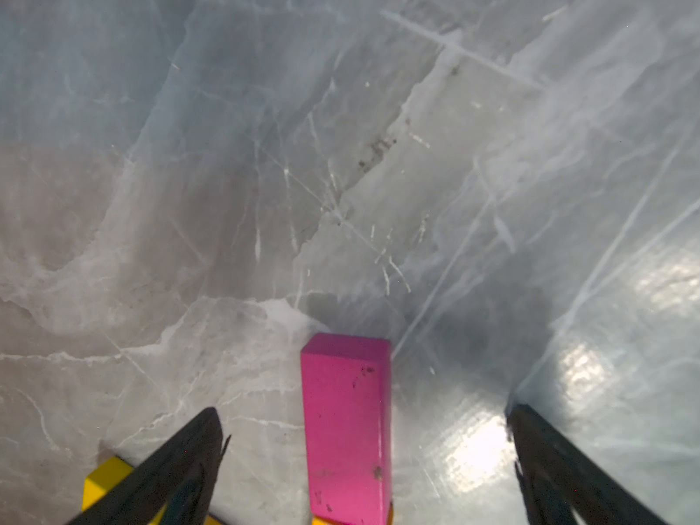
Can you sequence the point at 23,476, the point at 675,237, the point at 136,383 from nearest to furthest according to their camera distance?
the point at 675,237 → the point at 136,383 → the point at 23,476

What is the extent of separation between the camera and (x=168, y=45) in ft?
0.360

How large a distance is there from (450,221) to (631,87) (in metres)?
0.054

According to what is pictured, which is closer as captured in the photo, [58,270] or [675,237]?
[675,237]

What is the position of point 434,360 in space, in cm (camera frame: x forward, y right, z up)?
(10.1, 3.0, -3.1)

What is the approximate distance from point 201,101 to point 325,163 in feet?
0.173

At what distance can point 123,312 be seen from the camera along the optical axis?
144 millimetres

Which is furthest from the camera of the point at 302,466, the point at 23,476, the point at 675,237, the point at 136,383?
the point at 23,476

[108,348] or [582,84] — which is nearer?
[582,84]

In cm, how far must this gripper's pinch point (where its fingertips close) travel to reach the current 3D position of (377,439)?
0.7

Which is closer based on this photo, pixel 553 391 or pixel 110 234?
pixel 553 391

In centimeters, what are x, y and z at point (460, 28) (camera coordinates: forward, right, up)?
(8.0, 3.1, 6.2)

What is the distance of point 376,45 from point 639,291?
0.332 feet

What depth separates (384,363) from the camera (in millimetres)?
97

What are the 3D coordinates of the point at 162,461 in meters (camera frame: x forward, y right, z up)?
(0.076, -0.045, -0.045)

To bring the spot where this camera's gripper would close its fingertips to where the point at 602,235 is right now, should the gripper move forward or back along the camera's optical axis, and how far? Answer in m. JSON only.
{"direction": "back", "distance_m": 0.018}

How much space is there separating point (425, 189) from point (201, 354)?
0.114 metres

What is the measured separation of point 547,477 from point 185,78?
165 millimetres

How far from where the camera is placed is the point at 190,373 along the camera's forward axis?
13.8 cm

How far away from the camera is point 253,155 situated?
10.7cm

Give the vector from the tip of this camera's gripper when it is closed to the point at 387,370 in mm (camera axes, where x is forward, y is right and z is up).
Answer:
(4, 6, 14)

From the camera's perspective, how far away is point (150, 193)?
0.125m

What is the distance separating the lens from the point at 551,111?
77mm

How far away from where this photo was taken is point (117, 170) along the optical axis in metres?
0.129

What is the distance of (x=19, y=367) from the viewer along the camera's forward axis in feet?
0.586

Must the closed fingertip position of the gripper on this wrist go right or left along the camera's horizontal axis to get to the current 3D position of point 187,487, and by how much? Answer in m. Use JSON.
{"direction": "left", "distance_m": 0.052}

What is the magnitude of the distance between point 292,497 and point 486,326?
0.111 m
